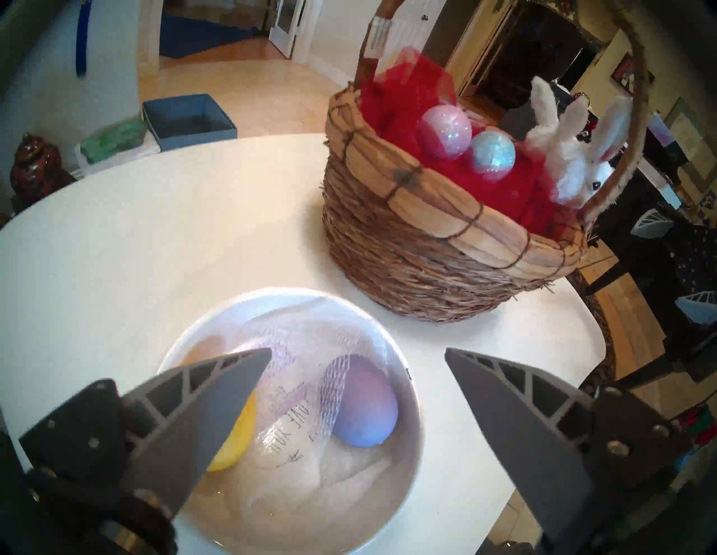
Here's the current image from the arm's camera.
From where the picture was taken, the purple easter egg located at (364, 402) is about 146 mm away.
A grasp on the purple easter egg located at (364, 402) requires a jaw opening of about 34 mm.
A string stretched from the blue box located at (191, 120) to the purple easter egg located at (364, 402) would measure 1581 mm.
